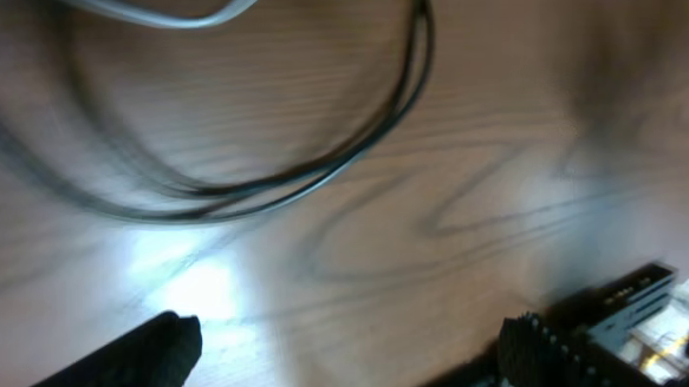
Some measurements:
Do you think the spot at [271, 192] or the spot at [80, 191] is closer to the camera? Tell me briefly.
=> Looks like the spot at [80, 191].
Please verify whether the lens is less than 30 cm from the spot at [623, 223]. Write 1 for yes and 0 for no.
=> 0
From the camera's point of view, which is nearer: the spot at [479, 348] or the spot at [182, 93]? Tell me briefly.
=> Looks like the spot at [182, 93].
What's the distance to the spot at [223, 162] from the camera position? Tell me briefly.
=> 20 cm from the camera.
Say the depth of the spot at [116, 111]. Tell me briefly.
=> The depth is 17 cm.
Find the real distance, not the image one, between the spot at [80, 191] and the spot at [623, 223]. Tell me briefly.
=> 48 cm
